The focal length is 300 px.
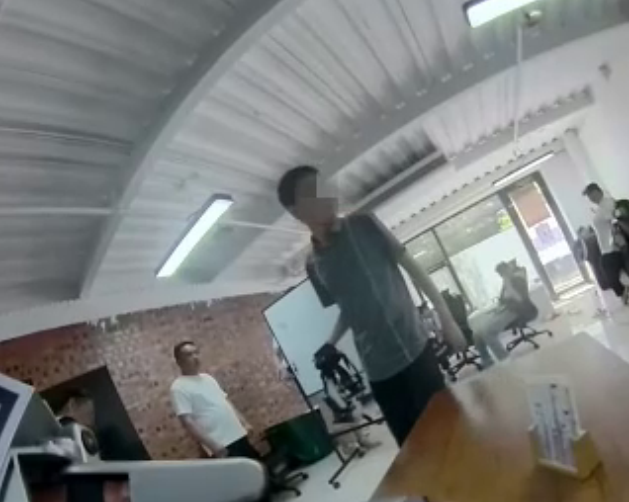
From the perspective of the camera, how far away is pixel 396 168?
417.2 centimetres

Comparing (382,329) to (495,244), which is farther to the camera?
(495,244)

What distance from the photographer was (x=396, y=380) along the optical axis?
1.131 metres

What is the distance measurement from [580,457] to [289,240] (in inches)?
183.99

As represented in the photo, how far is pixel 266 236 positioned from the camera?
4409 mm

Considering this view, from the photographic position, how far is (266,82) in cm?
230.1

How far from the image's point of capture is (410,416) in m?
1.091

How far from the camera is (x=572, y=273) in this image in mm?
3769

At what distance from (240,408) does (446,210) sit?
446.6cm

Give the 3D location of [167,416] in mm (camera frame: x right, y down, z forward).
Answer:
(-1685, 1607, 2955)

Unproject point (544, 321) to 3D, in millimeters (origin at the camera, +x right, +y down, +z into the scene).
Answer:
(3419, 899, 3539)

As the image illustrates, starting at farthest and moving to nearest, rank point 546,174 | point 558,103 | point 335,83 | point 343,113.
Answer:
point 546,174 → point 558,103 → point 343,113 → point 335,83

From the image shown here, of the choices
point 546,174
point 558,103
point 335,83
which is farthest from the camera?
point 546,174

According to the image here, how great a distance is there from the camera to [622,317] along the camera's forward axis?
2025 millimetres

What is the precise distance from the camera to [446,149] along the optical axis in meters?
4.086

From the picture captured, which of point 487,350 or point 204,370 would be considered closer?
point 487,350

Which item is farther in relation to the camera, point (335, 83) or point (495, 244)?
point (495, 244)

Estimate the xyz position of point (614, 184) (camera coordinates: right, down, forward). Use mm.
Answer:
(4660, -1517, 3479)

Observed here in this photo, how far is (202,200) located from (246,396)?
240.8cm

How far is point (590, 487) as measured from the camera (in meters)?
0.180

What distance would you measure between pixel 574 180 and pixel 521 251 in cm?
160.6

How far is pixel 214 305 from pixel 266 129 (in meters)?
2.550

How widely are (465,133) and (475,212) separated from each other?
1503 millimetres
